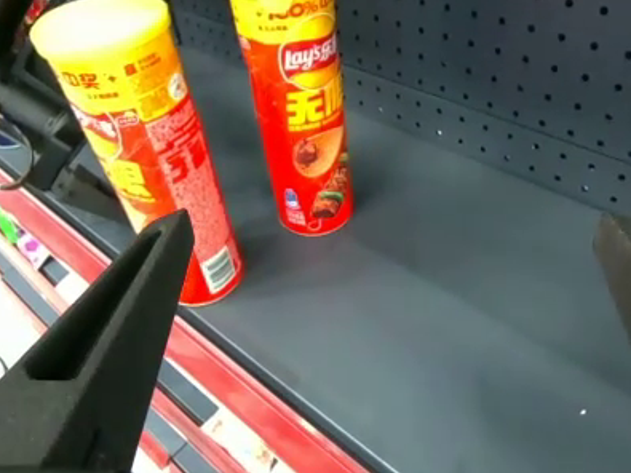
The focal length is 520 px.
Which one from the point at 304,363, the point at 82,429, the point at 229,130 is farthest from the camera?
the point at 229,130

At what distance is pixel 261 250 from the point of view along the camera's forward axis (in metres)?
0.45

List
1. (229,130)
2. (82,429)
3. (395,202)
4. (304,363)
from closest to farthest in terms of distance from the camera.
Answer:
1. (82,429)
2. (304,363)
3. (395,202)
4. (229,130)

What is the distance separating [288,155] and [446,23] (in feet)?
0.62

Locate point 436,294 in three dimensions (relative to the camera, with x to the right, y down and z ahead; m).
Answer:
(0.091, 0.044, 0.392)

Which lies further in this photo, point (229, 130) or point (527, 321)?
point (229, 130)

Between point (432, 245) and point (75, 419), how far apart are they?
0.38 m

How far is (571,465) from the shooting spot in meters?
0.29

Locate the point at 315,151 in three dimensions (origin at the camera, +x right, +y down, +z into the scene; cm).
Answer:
(0.0, -6.2, 38.9)

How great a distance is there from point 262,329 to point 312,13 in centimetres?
21.5

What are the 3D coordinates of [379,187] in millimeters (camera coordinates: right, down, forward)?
(59, -44, 487)

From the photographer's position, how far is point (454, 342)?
36.0 centimetres

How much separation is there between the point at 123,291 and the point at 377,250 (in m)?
0.34

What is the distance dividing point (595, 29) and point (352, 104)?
267mm

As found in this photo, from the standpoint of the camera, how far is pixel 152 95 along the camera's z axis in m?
0.28

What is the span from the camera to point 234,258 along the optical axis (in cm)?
40.1

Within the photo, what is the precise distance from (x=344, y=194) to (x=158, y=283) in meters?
0.33

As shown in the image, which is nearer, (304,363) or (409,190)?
(304,363)

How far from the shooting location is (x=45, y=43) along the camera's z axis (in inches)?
10.55

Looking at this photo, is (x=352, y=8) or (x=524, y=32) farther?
(x=352, y=8)

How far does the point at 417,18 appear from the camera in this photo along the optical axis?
466 millimetres

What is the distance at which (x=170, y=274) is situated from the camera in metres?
0.12

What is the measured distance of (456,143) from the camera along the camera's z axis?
51.1 centimetres
